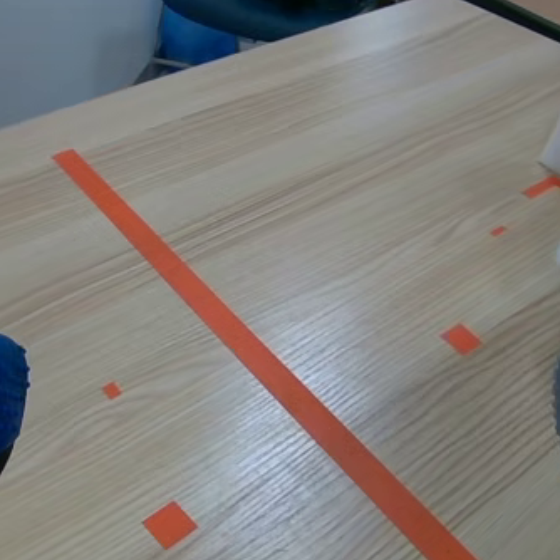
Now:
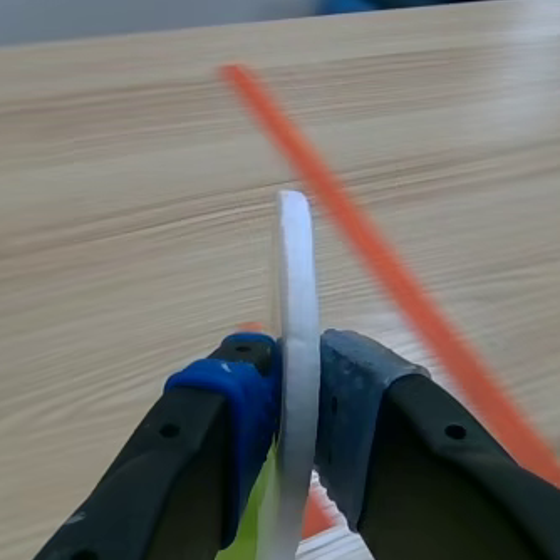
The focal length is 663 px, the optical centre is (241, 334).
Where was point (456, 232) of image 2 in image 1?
[267, 266]
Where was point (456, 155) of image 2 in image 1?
[262, 196]
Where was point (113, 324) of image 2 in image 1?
out of view
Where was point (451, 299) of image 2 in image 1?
[267, 325]
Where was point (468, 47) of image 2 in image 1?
[264, 92]
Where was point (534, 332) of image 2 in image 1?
[333, 339]
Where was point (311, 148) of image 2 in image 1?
[140, 217]
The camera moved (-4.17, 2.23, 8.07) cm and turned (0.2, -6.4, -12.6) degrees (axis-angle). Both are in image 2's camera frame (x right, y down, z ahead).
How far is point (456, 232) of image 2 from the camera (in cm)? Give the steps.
In image 1: (267, 266)
Lens distortion: small
Without the rotation = (267, 266) rotated by (-0.2, 6.4, 12.6) degrees = (355, 283)
Shift in x = 355 - 456 = -101 px
Pixels from centre = 355 - 241 = 114 px
Depth = (focal length · move right - pixels from centre · move ahead) / shift = (663 · (-4.17) - 114 · 8.07) / (-101) = (-2764.71 - 919.98) / (-101) = -3684.69 / (-101) = 36.5 cm
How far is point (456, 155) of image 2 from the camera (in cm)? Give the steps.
In image 1: (262, 196)
Lens distortion: small
Without the rotation = (262, 196) rotated by (-0.2, 6.4, 12.6) degrees = (366, 213)
Shift in x = 366 - 456 = -90 px
Pixels from centre = 366 - 241 = 125 px
Depth = (focal length · move right - pixels from centre · move ahead) / shift = (663 · (-4.17) - 125 · 8.07) / (-90) = (-2764.71 - 1008.75) / (-90) = -3773.46 / (-90) = 41.9 cm
